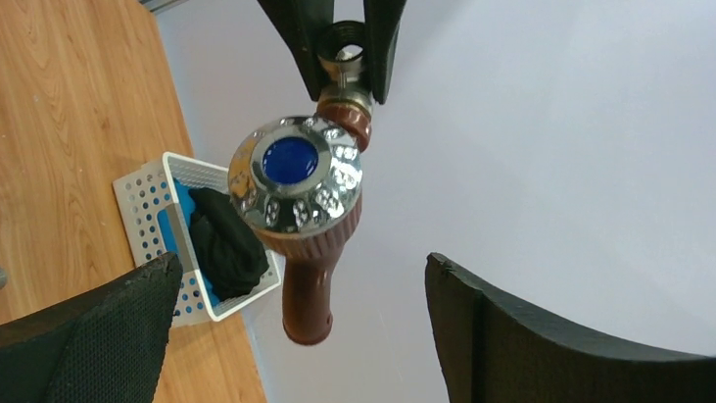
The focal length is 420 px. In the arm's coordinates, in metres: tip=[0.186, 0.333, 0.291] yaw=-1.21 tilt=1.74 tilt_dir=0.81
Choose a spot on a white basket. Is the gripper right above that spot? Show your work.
White basket: pixel (143, 189)
Where the gripper would land: (290, 267)
Gap right in the picture ~ 0.013 m (as if seen from straight overhead; perspective puts the point's pixel left of the landing spot)
Gap up in the picture ~ 0.339 m
Picture right, in the arm's axes = (cos(yaw), sin(yaw)) = (cos(-1.21), sin(-1.21)) = (0.353, -0.936)
Picture up, in the arm's axes = (-sin(yaw), cos(yaw)) = (0.936, 0.353)
Move = gap right * picture right + gap up * picture up = 0.013 * (0.353, -0.936) + 0.339 * (0.936, 0.353) = (0.322, 0.107) m
Goal = tip + move = (0.186, 0.333) + (0.322, 0.107) = (0.508, 0.440) m
Length of the move = sqrt(0.322**2 + 0.107**2) = 0.339 m
Lined up (within 0.02 m)? 0.339 >= 0.02, so no
